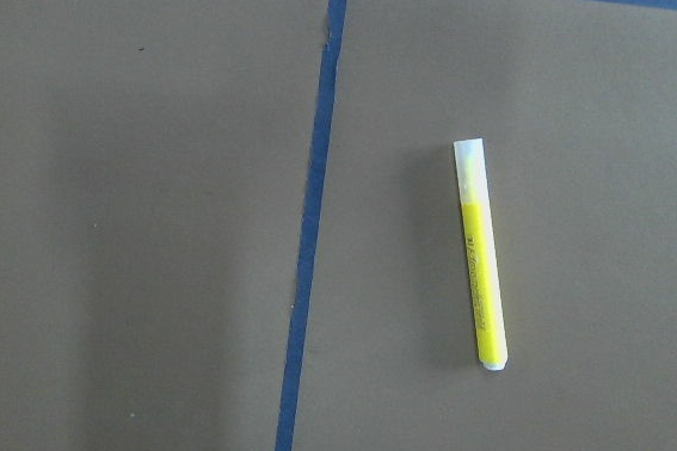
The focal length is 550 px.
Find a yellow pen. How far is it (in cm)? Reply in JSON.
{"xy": [468, 152], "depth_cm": 31.3}
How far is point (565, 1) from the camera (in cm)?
31.2
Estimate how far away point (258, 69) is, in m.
0.319
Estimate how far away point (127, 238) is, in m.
0.327
